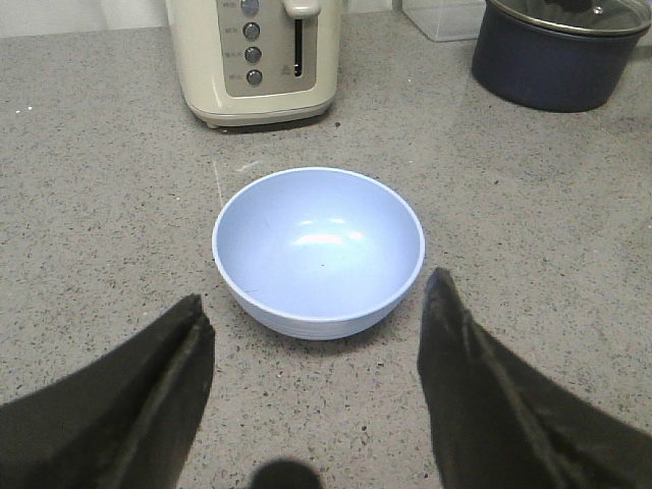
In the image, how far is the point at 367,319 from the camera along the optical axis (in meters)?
0.279

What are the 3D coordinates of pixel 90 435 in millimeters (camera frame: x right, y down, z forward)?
(-31, 28, 66)

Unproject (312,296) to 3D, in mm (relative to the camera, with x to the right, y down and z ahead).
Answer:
(-10, 52, 342)

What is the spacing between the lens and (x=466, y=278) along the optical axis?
36.5cm

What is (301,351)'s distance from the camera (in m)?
0.318

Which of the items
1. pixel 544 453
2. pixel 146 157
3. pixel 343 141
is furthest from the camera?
pixel 343 141

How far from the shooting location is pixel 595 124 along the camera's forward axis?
52.2cm

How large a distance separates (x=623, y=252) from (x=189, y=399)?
0.388 meters

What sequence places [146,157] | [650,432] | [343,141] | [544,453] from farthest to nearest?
1. [343,141]
2. [146,157]
3. [650,432]
4. [544,453]

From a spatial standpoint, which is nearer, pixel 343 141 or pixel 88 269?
pixel 88 269

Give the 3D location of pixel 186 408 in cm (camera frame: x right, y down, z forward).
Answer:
(-2.7, 3.6, 9.6)

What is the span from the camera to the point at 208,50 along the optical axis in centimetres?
42.1

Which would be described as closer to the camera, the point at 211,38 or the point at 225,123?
the point at 211,38

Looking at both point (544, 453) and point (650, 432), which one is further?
point (650, 432)

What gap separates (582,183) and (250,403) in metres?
0.345

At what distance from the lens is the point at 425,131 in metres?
0.502

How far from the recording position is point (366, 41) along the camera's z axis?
64.9 cm

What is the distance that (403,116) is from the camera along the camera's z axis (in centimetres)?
52.1

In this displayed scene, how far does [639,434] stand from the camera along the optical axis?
0.224 feet

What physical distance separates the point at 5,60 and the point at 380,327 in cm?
53.7

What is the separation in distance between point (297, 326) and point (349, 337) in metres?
0.062

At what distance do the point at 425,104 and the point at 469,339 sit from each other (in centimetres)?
47.8

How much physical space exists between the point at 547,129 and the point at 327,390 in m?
0.366
